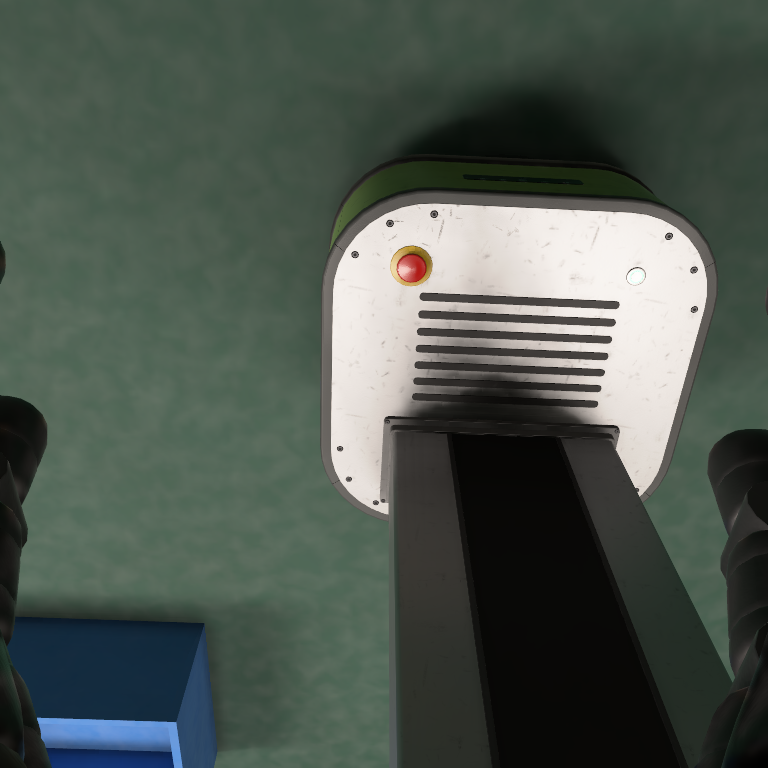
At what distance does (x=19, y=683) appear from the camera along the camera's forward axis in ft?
0.303

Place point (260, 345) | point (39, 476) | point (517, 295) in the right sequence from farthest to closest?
point (39, 476) → point (260, 345) → point (517, 295)

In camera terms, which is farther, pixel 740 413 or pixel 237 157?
pixel 740 413

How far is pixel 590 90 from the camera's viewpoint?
95.6 cm

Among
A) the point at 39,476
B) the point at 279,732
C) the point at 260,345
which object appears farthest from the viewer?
the point at 279,732

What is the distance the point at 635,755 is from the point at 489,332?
0.467m

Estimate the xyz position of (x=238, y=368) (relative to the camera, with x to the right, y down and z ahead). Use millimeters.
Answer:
(-233, -25, 1156)

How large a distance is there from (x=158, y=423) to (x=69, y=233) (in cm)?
33.4

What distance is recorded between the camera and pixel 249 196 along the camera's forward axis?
1024 millimetres

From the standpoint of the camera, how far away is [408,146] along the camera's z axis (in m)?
0.990

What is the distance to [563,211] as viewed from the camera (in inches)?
30.75

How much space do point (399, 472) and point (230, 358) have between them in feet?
1.454

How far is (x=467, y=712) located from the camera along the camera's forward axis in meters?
0.548

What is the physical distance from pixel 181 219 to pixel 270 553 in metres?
0.634

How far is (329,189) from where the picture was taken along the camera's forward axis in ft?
3.342

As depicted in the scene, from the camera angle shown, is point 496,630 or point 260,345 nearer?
point 496,630

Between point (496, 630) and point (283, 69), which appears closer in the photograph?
point (496, 630)

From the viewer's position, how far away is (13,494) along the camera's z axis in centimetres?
12.3

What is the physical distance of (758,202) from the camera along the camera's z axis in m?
1.026

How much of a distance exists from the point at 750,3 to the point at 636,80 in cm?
15.6

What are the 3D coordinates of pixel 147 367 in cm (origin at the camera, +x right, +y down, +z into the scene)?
(-37.8, -2.6, 115.5)

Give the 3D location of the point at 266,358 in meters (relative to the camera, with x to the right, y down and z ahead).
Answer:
(-0.187, -0.041, 1.147)

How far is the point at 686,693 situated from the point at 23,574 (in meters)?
1.223
